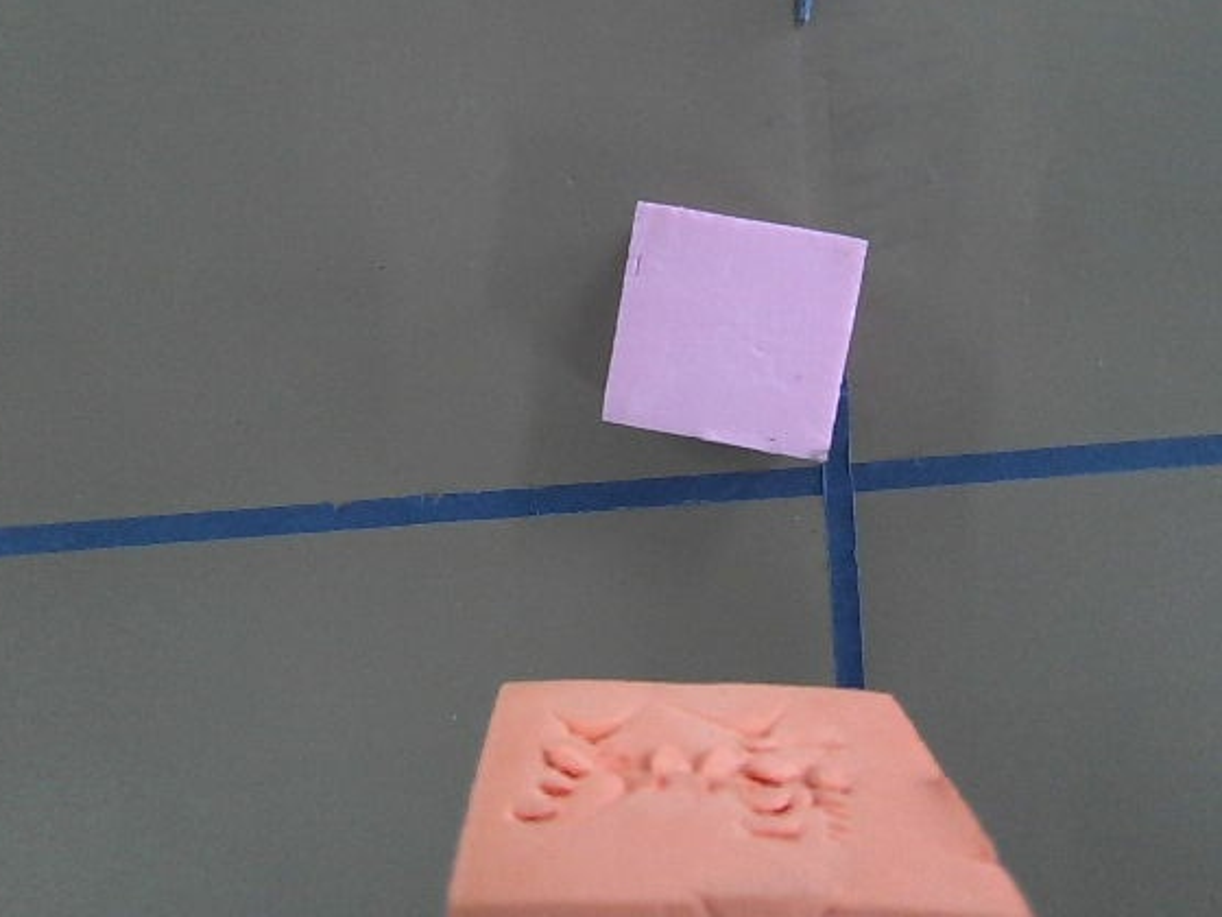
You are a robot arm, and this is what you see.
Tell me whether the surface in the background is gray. Yes, the background surface is gray.
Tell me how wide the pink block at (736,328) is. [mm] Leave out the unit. 62
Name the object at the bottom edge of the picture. a salmon-pink gripper finger with molded marks
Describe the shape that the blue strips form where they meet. The blue strips form a cross shape.
